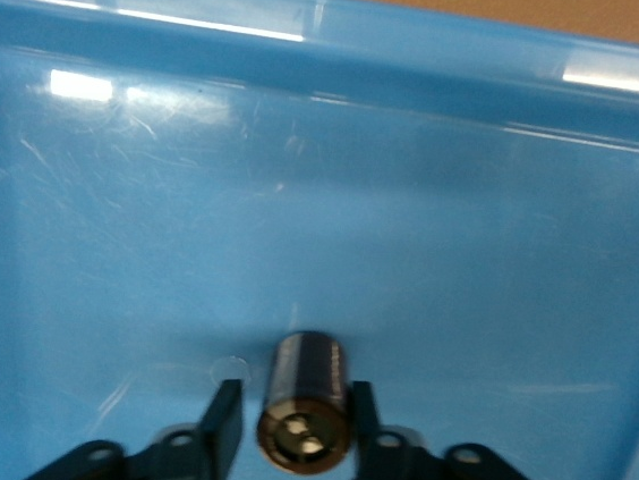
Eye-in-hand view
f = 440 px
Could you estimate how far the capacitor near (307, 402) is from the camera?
13.0 cm
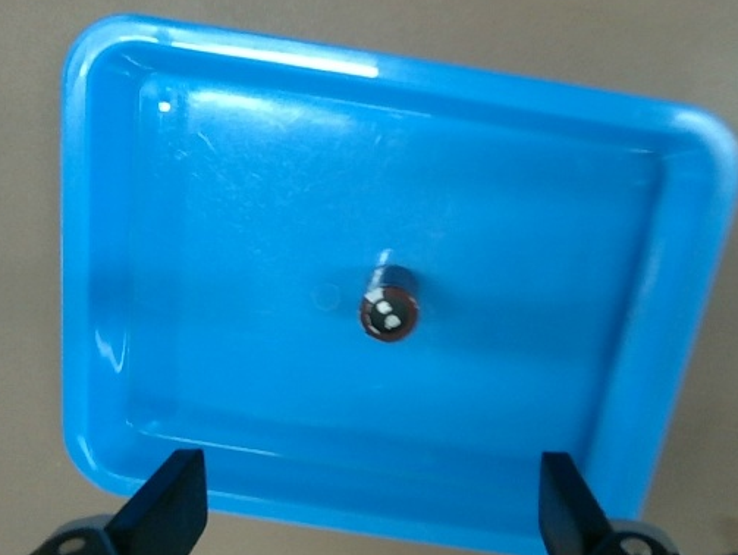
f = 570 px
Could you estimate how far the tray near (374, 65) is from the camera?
26.5 cm
